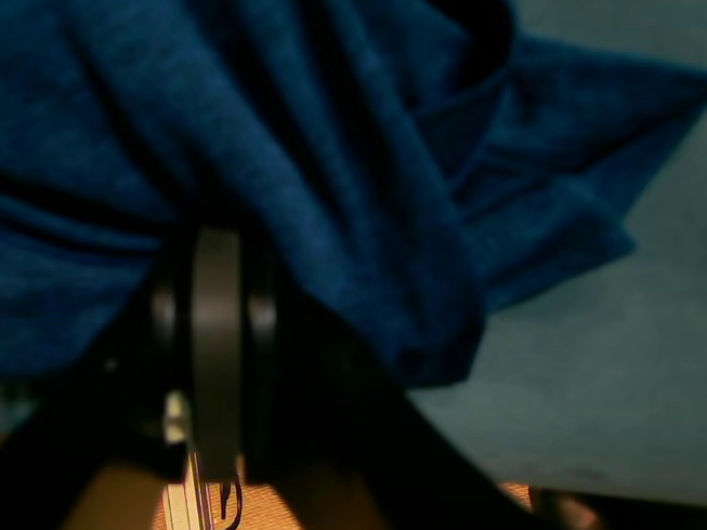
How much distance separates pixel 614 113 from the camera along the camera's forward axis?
0.410 feet

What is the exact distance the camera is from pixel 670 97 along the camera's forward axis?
0.125 meters

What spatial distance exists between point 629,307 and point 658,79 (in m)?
0.044

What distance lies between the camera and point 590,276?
134mm

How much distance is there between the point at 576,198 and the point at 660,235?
0.79 inches

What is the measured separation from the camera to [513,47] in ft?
0.399

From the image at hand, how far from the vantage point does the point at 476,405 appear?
13.9 centimetres

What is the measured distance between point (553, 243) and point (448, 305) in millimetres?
24

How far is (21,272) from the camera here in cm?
11.7

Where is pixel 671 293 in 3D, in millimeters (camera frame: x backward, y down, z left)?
(-132, 6, -61)

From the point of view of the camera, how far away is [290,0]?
0.113 meters

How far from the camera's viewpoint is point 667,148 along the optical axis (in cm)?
12.8

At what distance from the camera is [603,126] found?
126mm

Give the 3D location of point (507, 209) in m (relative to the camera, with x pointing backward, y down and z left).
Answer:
(-0.128, -0.011, -0.029)

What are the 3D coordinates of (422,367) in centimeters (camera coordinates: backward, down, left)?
(-13.0, 2.2, -1.4)
